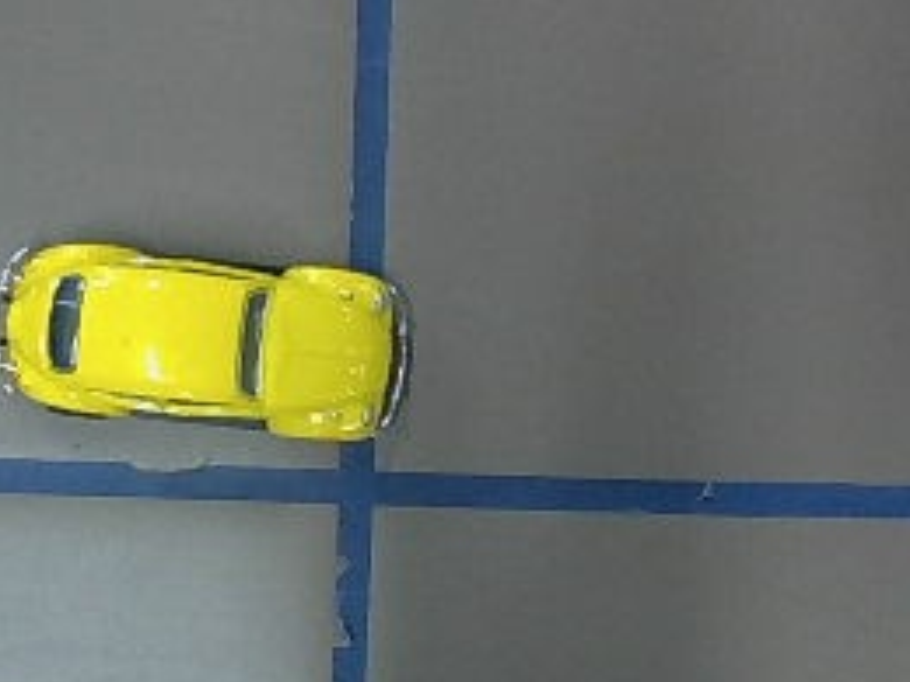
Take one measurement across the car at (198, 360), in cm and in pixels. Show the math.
Real size ≈ 4.2 cm
Opposite edges: (193, 416), (209, 260)
Size in the image = √((209 − 193)² + (416 − 260)²) = 157 px
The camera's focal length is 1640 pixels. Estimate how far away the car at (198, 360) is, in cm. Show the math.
Distance = focal length × real size ÷ size in the image = 1640 × 4.2 ÷ 157 = 43.9 cm
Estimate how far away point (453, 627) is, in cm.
47.4
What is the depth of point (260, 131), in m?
0.459
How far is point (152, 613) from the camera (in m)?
0.469
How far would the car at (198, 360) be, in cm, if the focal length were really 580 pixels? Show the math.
Distance = focal length × real size ÷ size in the image = 580 × 4.2 ÷ 157 = 15.5 cm
